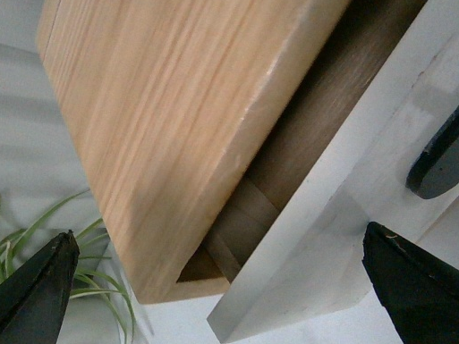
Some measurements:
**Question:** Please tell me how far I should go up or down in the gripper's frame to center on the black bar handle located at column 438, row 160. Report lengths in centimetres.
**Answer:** 2.1 up

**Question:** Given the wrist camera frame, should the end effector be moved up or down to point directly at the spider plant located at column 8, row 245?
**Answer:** down

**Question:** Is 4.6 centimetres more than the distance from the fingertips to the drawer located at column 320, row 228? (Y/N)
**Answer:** Y

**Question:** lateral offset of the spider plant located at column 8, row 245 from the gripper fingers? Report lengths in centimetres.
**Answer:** 22.7 left

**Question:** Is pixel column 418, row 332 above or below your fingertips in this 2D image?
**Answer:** below

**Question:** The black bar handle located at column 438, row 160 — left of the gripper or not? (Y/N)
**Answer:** N

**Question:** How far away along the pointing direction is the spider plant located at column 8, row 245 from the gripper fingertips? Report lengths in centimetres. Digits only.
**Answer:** 26.0

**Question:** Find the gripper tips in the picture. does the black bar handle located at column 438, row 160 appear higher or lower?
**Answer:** higher

